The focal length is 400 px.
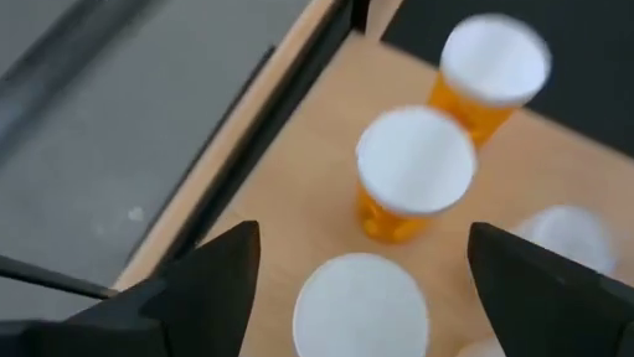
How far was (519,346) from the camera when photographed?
0.082 meters

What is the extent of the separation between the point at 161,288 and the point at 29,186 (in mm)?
1351

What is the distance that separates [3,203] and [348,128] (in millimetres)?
1284

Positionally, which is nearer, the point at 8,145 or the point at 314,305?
the point at 314,305

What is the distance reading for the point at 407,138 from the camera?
6.11 inches

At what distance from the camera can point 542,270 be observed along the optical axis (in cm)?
7.4

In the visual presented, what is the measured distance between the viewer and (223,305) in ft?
0.263

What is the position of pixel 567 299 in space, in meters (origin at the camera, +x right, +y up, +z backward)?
(0.043, -0.021, -0.067)

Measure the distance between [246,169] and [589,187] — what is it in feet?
0.640

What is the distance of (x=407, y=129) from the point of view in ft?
0.514

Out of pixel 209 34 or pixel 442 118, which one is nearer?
pixel 442 118

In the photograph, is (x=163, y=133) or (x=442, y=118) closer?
(x=442, y=118)

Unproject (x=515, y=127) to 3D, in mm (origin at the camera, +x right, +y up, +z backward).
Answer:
(117, 30, -232)

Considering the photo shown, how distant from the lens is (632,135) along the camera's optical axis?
276 millimetres

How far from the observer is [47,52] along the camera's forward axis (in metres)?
1.340

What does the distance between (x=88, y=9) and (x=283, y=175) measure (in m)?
1.548

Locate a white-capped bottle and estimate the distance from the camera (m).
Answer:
(362, 319), 0.127 m

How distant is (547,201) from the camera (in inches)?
8.45
